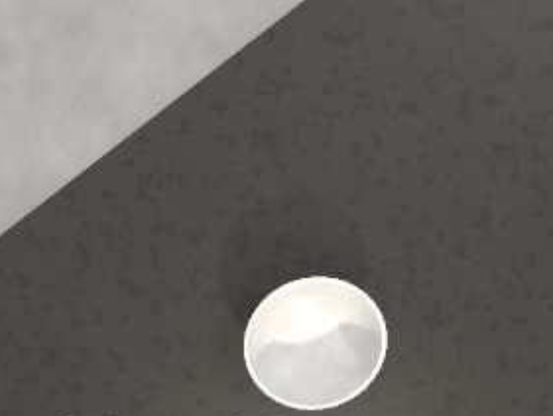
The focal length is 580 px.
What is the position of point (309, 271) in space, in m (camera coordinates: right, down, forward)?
(0.022, 0.045, 0.411)

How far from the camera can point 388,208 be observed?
41.3cm

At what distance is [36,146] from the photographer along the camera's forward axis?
1.229ft

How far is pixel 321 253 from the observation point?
0.410 m

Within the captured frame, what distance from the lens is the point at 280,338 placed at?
1.346 ft

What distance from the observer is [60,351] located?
39.3 cm

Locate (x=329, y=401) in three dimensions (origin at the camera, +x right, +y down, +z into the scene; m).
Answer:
(0.037, 0.134, 0.396)

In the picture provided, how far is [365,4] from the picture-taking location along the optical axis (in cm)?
39.3

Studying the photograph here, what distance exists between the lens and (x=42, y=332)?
38.9 cm

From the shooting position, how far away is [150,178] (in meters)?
0.387
